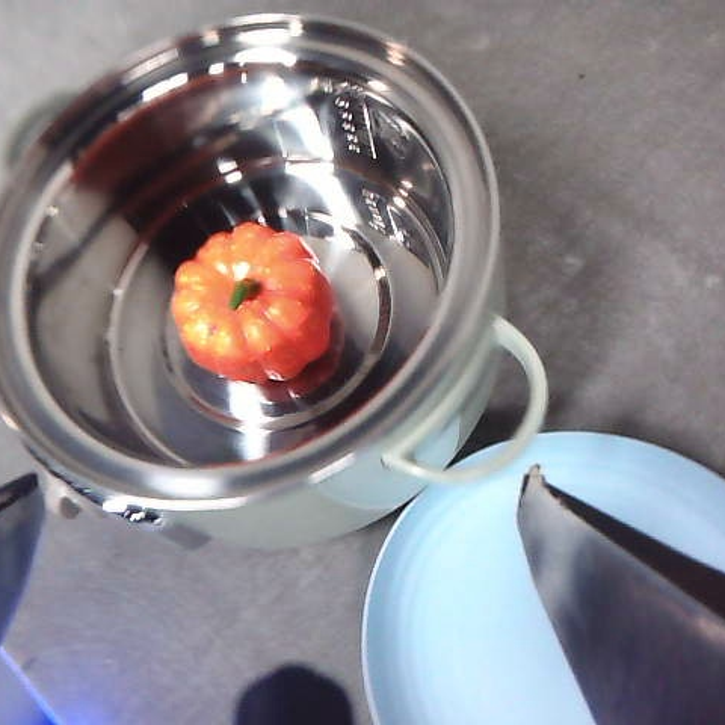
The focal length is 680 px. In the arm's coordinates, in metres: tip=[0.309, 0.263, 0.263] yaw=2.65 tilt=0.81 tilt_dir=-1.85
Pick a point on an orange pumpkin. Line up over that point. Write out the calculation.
Orange pumpkin: at (252, 299)
Spot straight below the gripper: (377, 594)
Gap right in the picture ~ -0.044 m
Gap up in the picture ~ 0.119 m
Picture right, in the arm's axes = (cos(yaw), sin(yaw)) = (cos(2.65), sin(2.65)) = (-0.882, 0.472)
Picture up, in the arm's axes = (-sin(yaw), cos(yaw)) = (-0.472, -0.882)
Move = gap right * picture right + gap up * picture up = -0.044 * (-0.882, 0.472) + 0.119 * (-0.472, -0.882) = (-0.017, -0.126) m
Target = tip + move = (0.309, 0.263) + (-0.017, -0.126) = (0.292, 0.137) m
Length of the move = sqrt((-0.017)**2 + (-0.126)**2) = 0.127 m
Lined up before the move (within 0.02 m)? 0.127 >= 0.02, so no
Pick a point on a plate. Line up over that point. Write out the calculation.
Plate: at (499, 606)
Spot straight below the gripper: (377, 594)
Gap right in the picture ~ 0.058 m
Gap up in the picture ~ -0.004 m
Picture right, in the arm's axes = (cos(yaw), sin(yaw)) = (cos(2.65), sin(2.65)) = (-0.882, 0.472)
Picture up, in the arm's axes = (-sin(yaw), cos(yaw)) = (-0.472, -0.882)
Move = gap right * picture right + gap up * picture up = 0.058 * (-0.882, 0.472) + (-0.004) * (-0.472, -0.882) = (-0.049, 0.031) m
Target = tip + move = (0.309, 0.263) + (-0.049, 0.031) = (0.260, 0.294) m
Length of the move = sqrt((-0.049)**2 + 0.031**2) = 0.058 m
Lined up before the move (within 0.02 m)? 0.058 >= 0.02, so no
